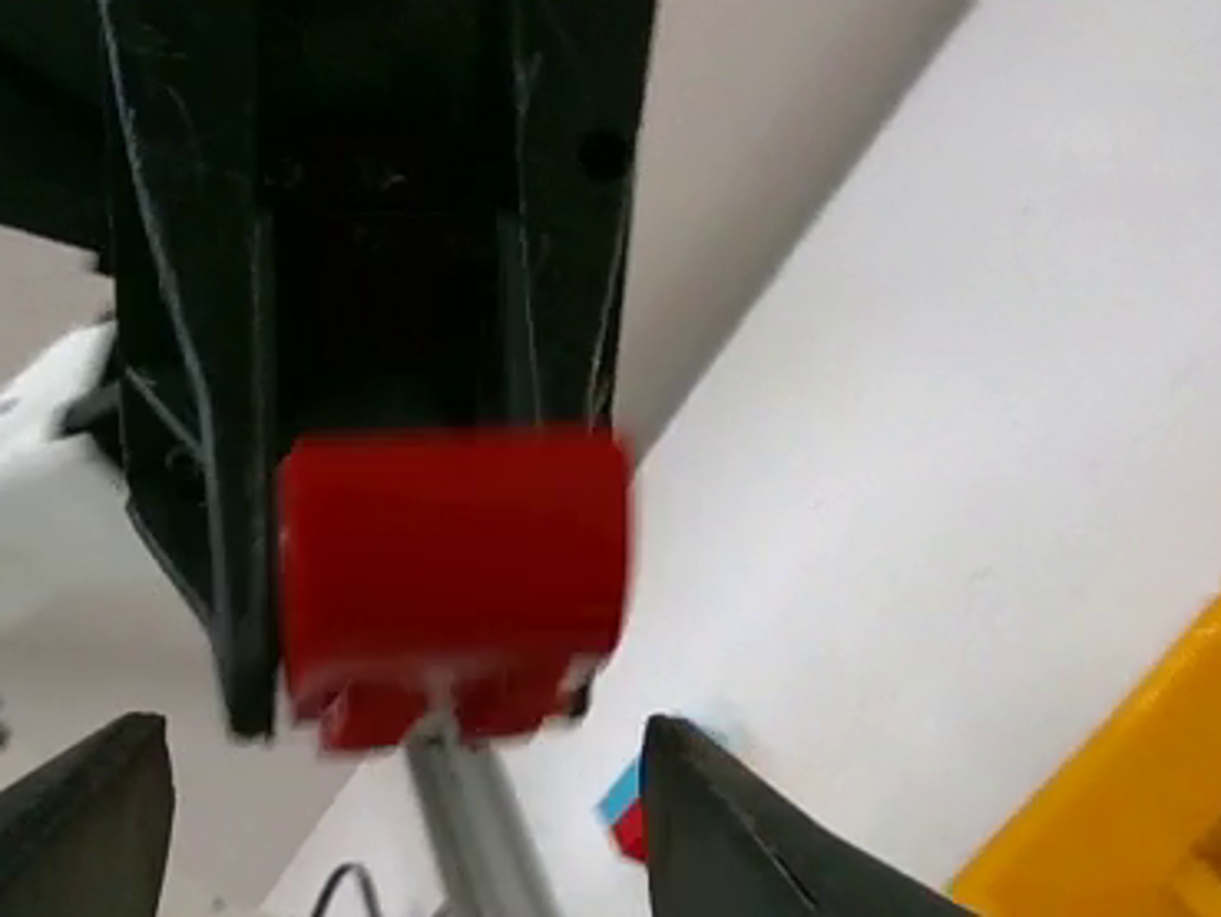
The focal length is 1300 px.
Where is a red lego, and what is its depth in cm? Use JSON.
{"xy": [451, 580], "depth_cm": 11.3}
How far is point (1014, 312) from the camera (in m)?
0.591
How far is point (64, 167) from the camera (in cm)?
27.7
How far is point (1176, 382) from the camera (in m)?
0.497
